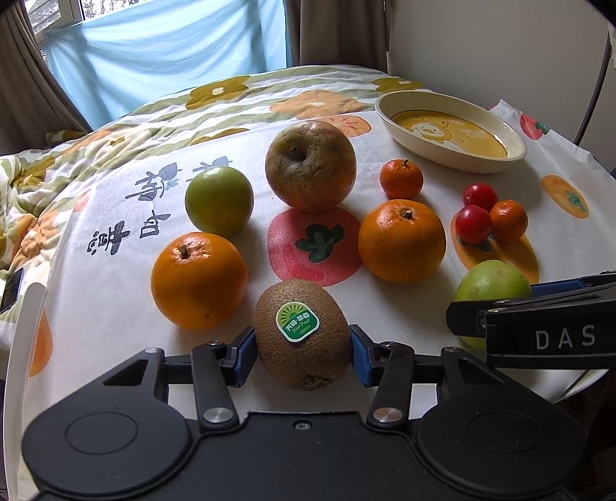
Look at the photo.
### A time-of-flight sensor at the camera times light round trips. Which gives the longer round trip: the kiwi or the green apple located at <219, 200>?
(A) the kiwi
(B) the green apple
B

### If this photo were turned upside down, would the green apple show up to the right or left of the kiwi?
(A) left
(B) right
B

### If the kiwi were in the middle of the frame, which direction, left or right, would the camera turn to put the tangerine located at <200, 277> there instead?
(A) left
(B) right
A

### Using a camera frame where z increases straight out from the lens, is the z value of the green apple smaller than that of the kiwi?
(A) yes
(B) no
B

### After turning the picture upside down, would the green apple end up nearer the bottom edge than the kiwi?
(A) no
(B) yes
B

